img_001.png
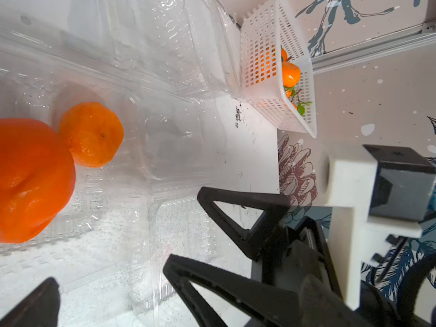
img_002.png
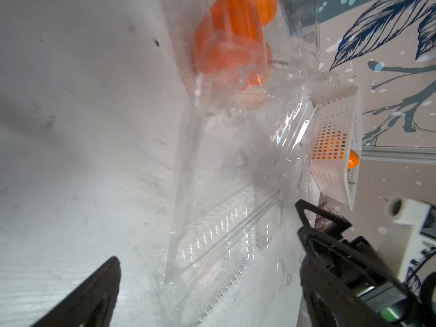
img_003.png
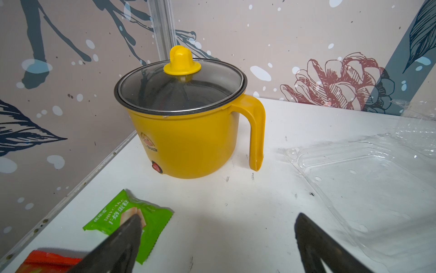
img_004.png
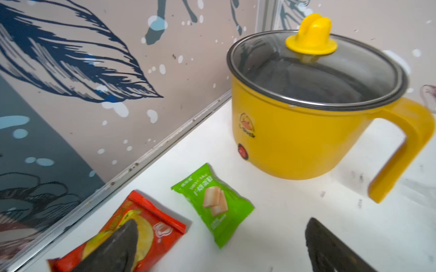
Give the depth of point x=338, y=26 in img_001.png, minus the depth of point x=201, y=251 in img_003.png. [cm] 54.1
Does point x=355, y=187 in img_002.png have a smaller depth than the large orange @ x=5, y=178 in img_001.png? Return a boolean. false
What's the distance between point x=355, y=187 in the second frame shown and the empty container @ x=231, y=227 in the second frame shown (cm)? 65.9
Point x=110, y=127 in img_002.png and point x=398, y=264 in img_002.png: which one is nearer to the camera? point x=110, y=127 in img_002.png
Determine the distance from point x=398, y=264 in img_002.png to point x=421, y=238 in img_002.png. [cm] 3.5
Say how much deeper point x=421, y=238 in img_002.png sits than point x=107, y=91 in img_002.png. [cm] 6.8
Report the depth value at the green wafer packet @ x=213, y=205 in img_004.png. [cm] 18.7
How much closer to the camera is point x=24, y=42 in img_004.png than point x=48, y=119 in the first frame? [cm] 4.9
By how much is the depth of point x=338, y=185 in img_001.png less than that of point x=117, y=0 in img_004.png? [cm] 4.6
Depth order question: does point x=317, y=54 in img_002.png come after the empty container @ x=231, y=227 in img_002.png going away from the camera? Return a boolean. true
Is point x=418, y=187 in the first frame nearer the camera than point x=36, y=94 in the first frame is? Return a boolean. true
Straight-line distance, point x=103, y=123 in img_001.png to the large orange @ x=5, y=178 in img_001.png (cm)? 10.0
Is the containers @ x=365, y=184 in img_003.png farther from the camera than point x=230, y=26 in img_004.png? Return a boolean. false
